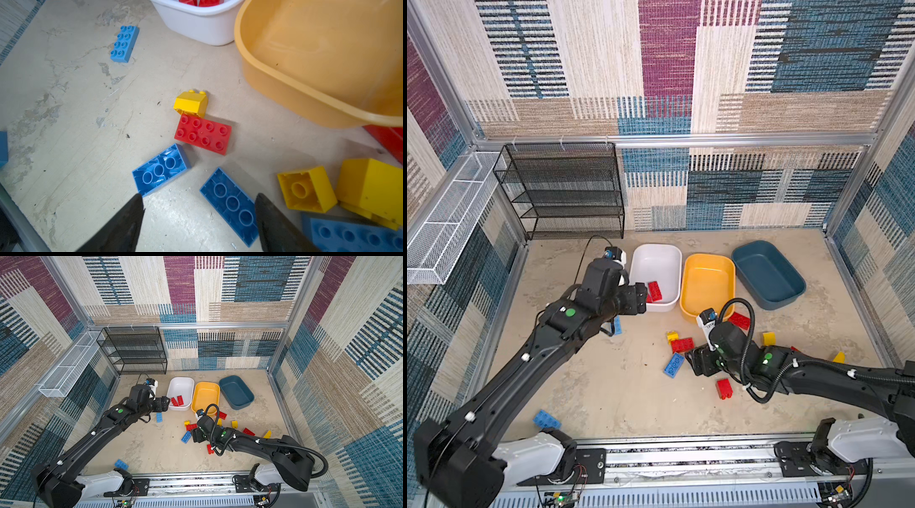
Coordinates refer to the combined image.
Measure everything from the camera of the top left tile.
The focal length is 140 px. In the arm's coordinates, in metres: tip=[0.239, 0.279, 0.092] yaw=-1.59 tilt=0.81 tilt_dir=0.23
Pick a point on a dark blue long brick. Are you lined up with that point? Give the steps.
Dark blue long brick: at (231, 203)
Where the gripper would land, going straight down: (211, 193)
Offset right in the picture ≈ 0.019 m
Offset up in the picture ≈ -0.009 m
Picture right, in the arm's axes = (cos(yaw), sin(yaw)) = (cos(-1.59), sin(-1.59)) = (-0.019, -1.000)
Picture up, in the arm's axes = (-sin(yaw), cos(yaw)) = (1.000, -0.019)
Move = offset right * picture right + offset up * picture up = 0.019 * (-0.019, -1.000) + (-0.009) * (1.000, -0.019) = (-0.009, -0.019) m
Target = tip + move = (0.239, 0.279) + (-0.009, -0.019) = (0.230, 0.260) m
Length of the move = sqrt((-0.009)^2 + (-0.019)^2) = 0.021 m
Lined up (within 0.02 m)? 0.021 >= 0.02, so no
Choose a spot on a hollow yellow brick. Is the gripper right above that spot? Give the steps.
Hollow yellow brick: at (305, 188)
Where the gripper would land, going straight down: (211, 193)
Offset right in the picture ≈ 0.086 m
Offset up in the picture ≈ 0.007 m
Picture right, in the arm's axes = (cos(yaw), sin(yaw)) = (cos(-1.59), sin(-1.59)) = (-0.019, -1.000)
Picture up, in the arm's axes = (-sin(yaw), cos(yaw)) = (1.000, -0.019)
Move = offset right * picture right + offset up * picture up = 0.086 * (-0.019, -1.000) + 0.007 * (1.000, -0.019) = (0.005, -0.086) m
Target = tip + move = (0.239, 0.279) + (0.005, -0.086) = (0.244, 0.193) m
Length of the move = sqrt(0.005^2 + (-0.086)^2) = 0.086 m
Lined up (within 0.02 m)? 0.086 >= 0.02, so no
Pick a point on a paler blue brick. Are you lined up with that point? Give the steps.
Paler blue brick: at (161, 169)
Where the gripper would land, going straight down: (211, 193)
Offset right in the picture ≈ -0.061 m
Offset up in the picture ≈ 0.024 m
Picture right, in the arm's axes = (cos(yaw), sin(yaw)) = (cos(-1.59), sin(-1.59)) = (-0.019, -1.000)
Picture up, in the arm's axes = (-sin(yaw), cos(yaw)) = (1.000, -0.019)
Move = offset right * picture right + offset up * picture up = -0.061 * (-0.019, -1.000) + 0.024 * (1.000, -0.019) = (0.025, 0.061) m
Target = tip + move = (0.239, 0.279) + (0.025, 0.061) = (0.264, 0.340) m
Length of the move = sqrt(0.025^2 + 0.061^2) = 0.066 m
Lined up (within 0.02 m)? 0.066 >= 0.02, so no
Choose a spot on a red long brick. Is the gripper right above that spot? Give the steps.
Red long brick: at (203, 135)
Where the gripper would land, going straight down: (211, 193)
Offset right in the picture ≈ -0.007 m
Offset up in the picture ≈ 0.059 m
Picture right, in the arm's axes = (cos(yaw), sin(yaw)) = (cos(-1.59), sin(-1.59)) = (-0.019, -1.000)
Picture up, in the arm's axes = (-sin(yaw), cos(yaw)) = (1.000, -0.019)
Move = offset right * picture right + offset up * picture up = -0.007 * (-0.019, -1.000) + 0.059 * (1.000, -0.019) = (0.059, 0.006) m
Target = tip + move = (0.239, 0.279) + (0.059, 0.006) = (0.298, 0.285) m
Length of the move = sqrt(0.059^2 + 0.006^2) = 0.059 m
Lined up (within 0.02 m)? 0.059 >= 0.02, so no
